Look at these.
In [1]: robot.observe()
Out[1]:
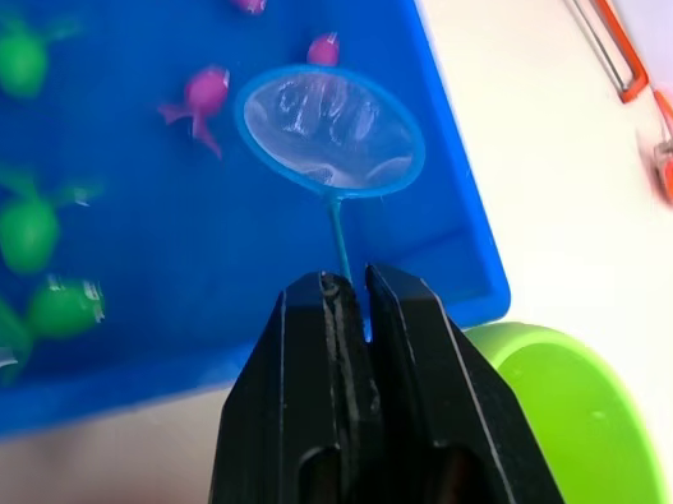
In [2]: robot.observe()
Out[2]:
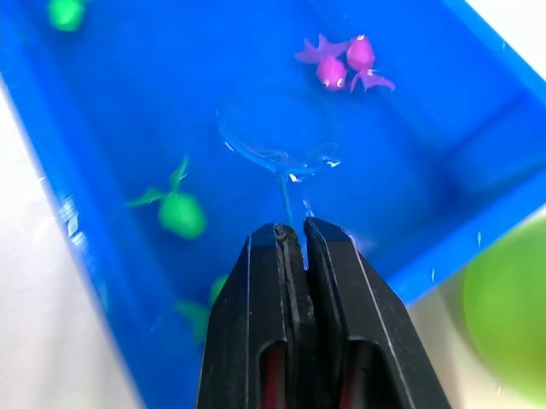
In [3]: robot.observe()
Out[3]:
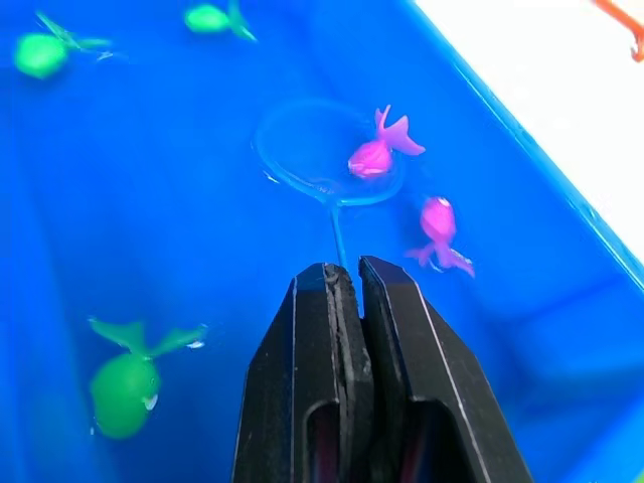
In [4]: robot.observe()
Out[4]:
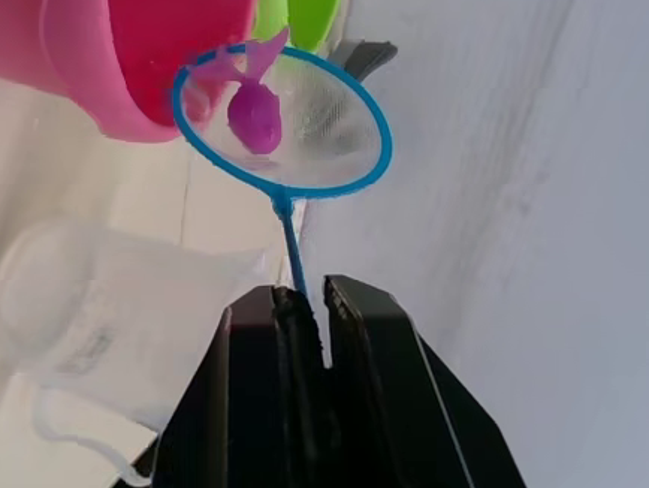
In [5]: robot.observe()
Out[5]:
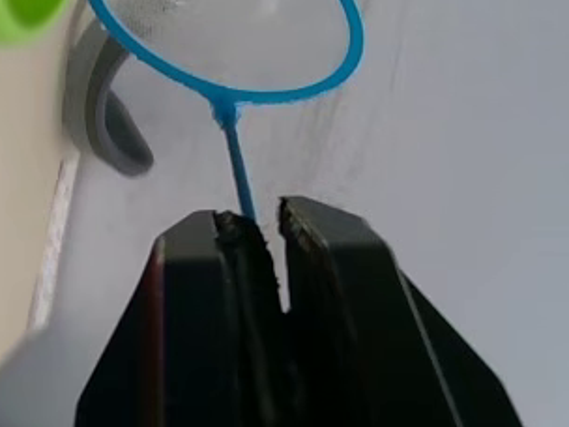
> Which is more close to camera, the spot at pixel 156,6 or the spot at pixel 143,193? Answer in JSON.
{"answer": "spot at pixel 156,6"}
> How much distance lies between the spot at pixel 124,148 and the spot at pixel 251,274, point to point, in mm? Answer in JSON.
{"answer_mm": 622}
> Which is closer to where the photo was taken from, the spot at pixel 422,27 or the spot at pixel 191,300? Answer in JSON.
{"answer": "spot at pixel 191,300"}
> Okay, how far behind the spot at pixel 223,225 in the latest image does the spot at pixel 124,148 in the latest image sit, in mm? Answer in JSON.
{"answer_mm": 591}
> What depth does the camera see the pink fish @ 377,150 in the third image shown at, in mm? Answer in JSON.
{"answer_mm": 184}
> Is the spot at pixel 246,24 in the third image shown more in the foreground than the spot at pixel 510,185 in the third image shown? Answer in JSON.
{"answer": false}
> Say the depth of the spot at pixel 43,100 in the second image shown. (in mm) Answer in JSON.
{"answer_mm": 118}
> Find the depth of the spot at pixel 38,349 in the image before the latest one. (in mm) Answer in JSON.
{"answer_mm": 253}
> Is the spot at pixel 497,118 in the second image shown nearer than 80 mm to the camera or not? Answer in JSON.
{"answer": false}
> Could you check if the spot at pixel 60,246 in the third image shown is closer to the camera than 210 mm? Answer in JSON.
{"answer": true}
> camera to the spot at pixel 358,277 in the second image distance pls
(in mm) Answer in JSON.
{"answer_mm": 66}
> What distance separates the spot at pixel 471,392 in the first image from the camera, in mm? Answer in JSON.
{"answer_mm": 64}
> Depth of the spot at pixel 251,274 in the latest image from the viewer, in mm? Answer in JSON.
{"answer_mm": 78}
